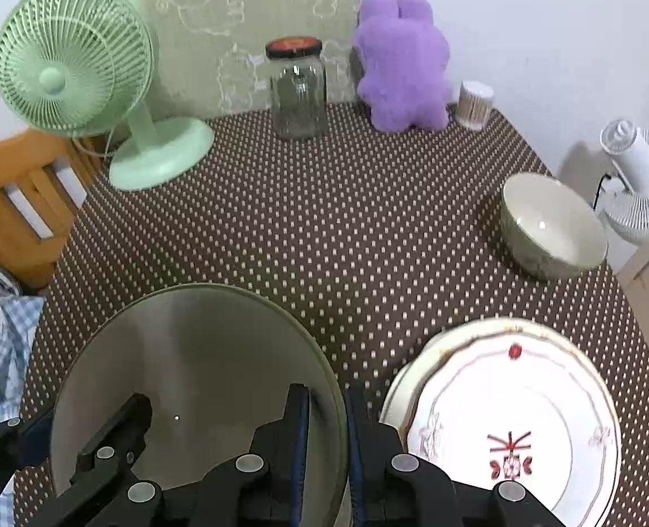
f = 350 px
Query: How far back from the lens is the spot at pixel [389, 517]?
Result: about 58 millimeters
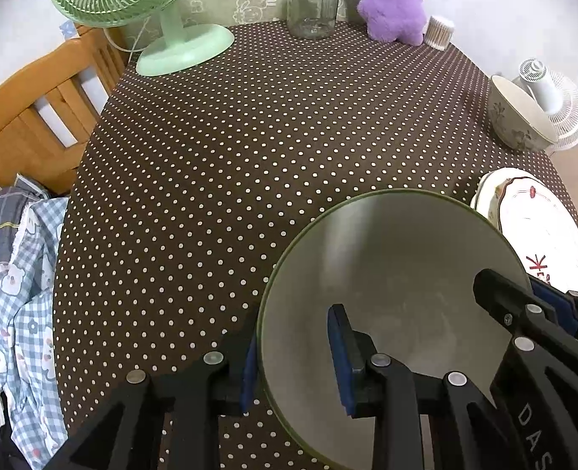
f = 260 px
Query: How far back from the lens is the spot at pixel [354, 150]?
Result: about 228 millimeters
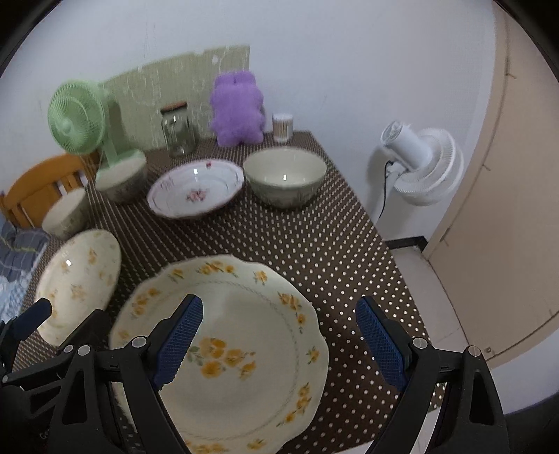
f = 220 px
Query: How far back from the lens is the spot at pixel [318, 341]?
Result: about 173 millimeters
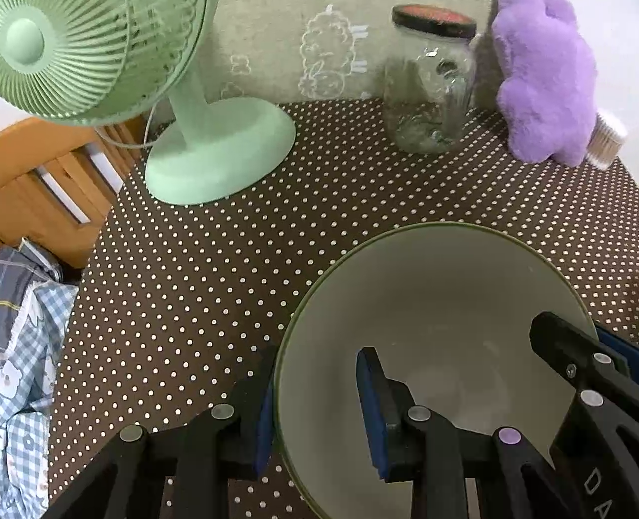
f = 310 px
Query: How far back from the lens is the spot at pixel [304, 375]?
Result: about 98 millimeters
